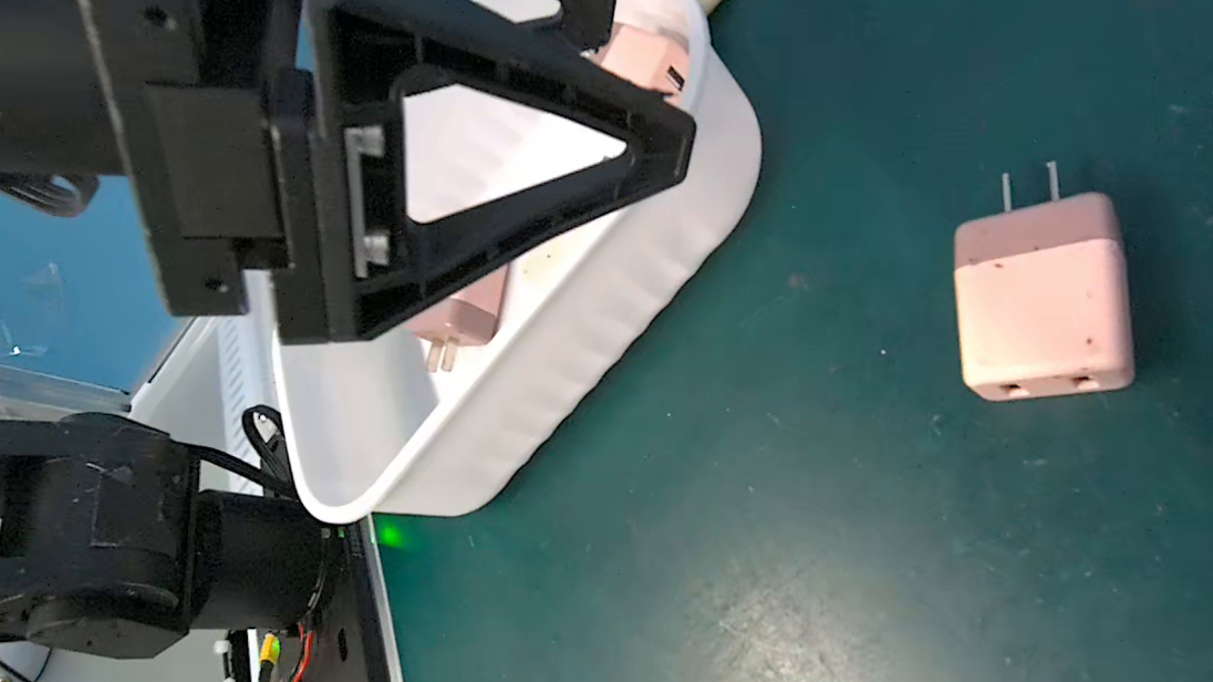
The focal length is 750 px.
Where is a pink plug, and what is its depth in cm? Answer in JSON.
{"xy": [1043, 267], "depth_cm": 20.1}
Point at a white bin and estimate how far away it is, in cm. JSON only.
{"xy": [453, 442], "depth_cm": 28.1}
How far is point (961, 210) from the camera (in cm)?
24.6
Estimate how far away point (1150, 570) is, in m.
0.191
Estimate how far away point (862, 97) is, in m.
0.280
